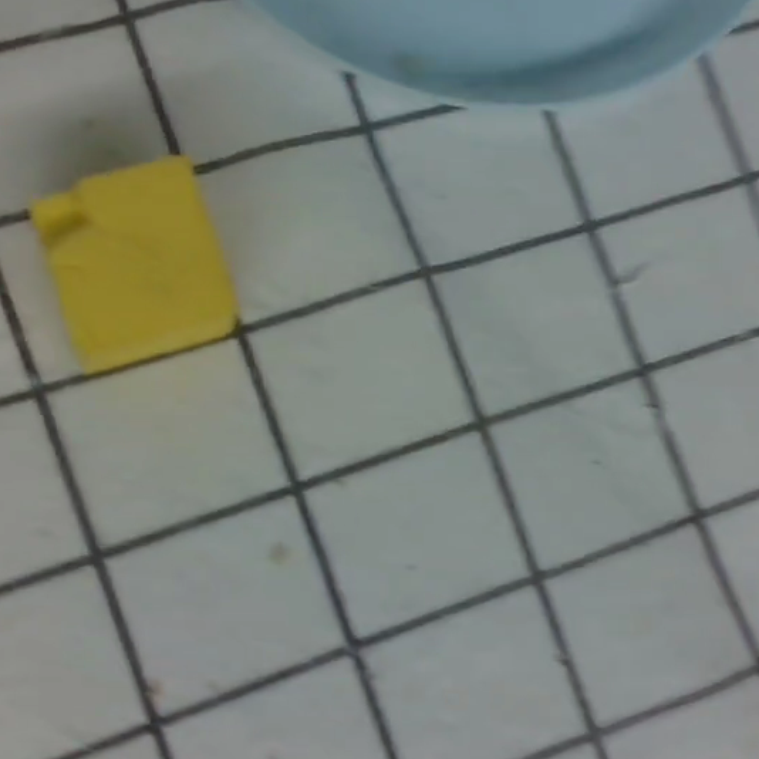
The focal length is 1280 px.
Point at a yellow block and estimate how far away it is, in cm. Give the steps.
Location: (124, 229)
Endpoints: (107, 173), (165, 353)
Size in the image = sqrt((165 - 107)^2 + (353 - 173)^2) = 189 px
Actual size ≈ 4.1 cm
Depth = focal length * actual size / size in the image = 1280 * 4.1 / 189 = 27.8 cm
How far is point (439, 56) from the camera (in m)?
0.35
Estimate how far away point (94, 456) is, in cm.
30.7
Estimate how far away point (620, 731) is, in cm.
32.6
